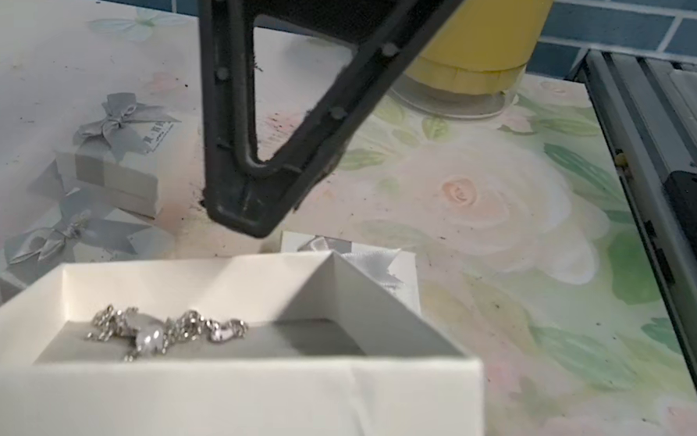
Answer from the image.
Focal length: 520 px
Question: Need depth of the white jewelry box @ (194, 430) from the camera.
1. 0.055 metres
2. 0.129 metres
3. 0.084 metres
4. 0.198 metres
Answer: 1

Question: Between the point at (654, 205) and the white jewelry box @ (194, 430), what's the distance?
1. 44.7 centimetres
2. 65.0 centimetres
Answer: 1

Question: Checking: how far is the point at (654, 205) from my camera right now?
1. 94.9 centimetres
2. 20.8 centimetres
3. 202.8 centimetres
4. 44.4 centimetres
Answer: 4

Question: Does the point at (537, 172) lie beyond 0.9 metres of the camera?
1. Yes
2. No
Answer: 2

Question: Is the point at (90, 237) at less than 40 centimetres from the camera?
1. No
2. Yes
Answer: 2

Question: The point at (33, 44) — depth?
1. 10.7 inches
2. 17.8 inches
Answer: 2

